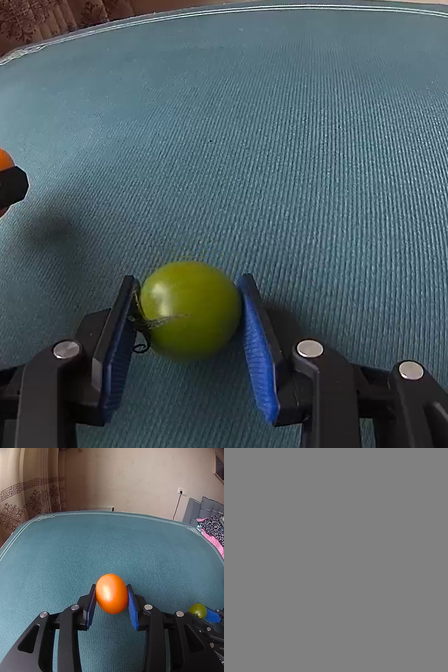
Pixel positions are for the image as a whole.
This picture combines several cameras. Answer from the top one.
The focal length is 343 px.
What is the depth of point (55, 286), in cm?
15.5
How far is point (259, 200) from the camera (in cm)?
16.3
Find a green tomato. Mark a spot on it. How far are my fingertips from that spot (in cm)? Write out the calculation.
Where the fingertips would meet: at (191, 291), depth ≈ 12.9 cm
Green tomato: at (192, 310), depth ≈ 9.7 cm
Forward = object depth − fingertip depth = 9.7 − 12.9 = -3.2 cm
Right of the fingertips ≈ 0.0 cm
Down from the fingertips ≈ -0.3 cm
Distance = √(forward² + right² + down²) = √((-3.2)² + 0.0² + (-0.3)²) = 3.2 cm
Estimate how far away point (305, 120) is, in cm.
19.3
